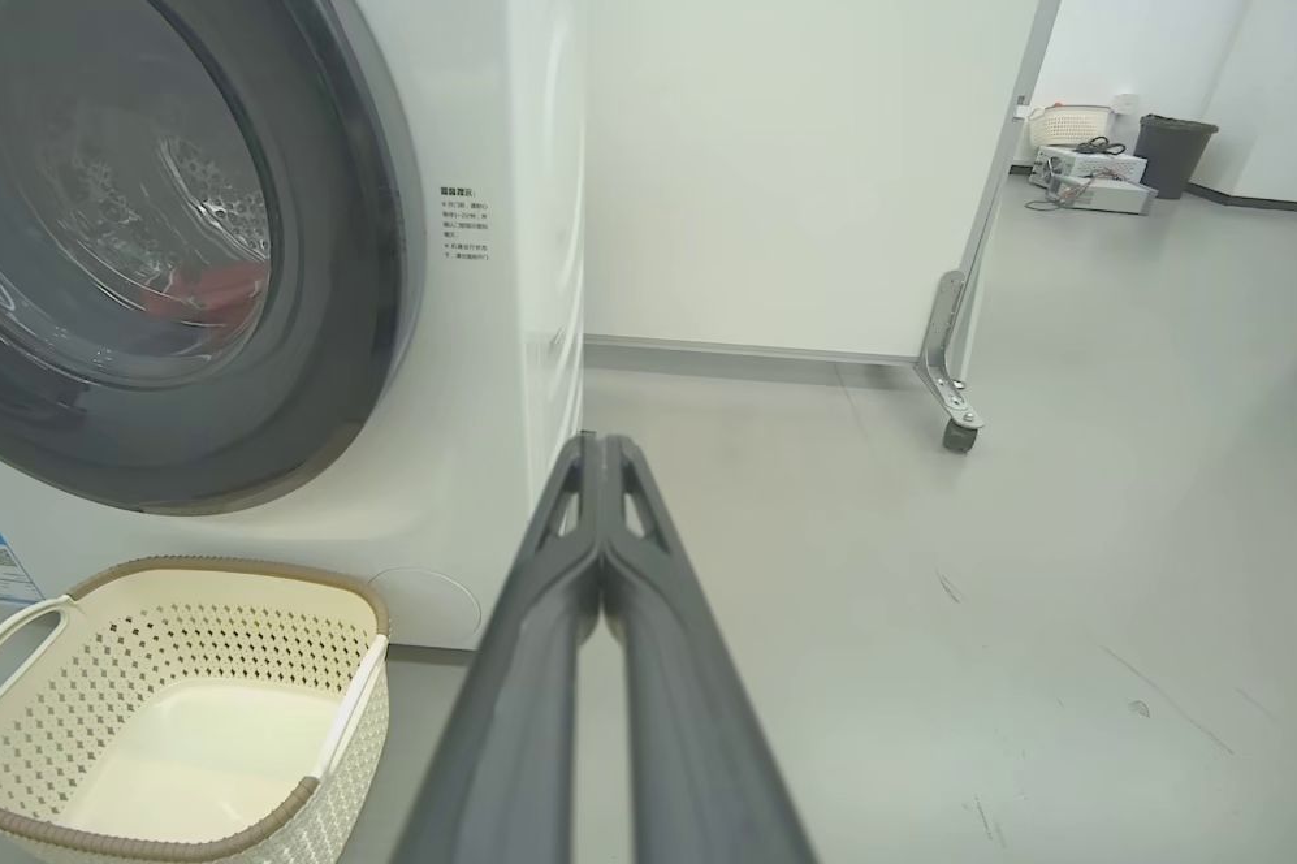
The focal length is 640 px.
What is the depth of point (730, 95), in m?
0.932
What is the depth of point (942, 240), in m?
1.022
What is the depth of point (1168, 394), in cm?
120.4
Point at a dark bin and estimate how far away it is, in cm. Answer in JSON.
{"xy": [1175, 142], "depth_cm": 307.2}
